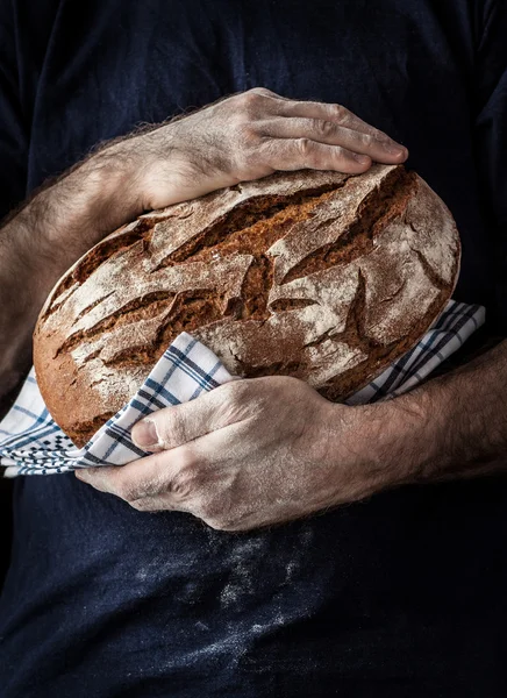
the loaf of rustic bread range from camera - 803 millimeters.
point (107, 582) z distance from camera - 948 millimeters.
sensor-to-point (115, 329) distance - 803 millimeters.
